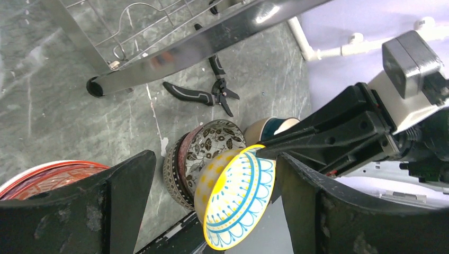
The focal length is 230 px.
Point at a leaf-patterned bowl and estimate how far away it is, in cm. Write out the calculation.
Position in the image: (220, 137)
Edge pixels: (185, 174), (236, 125)
Size in pixels = sqrt((236 - 185)^2 + (174 - 125)^2) = 71 px
Real size ≈ 9.4 cm
Distance from the camera = focal length * real size / size in pixels = 230 * 9.4 / 71 = 30.5 cm
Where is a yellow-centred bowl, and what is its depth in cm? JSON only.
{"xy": [212, 169], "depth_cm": 24.6}
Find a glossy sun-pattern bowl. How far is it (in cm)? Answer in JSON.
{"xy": [239, 198], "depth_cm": 28.8}
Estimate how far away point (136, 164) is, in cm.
11.8
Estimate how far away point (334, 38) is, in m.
0.730
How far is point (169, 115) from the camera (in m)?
0.347
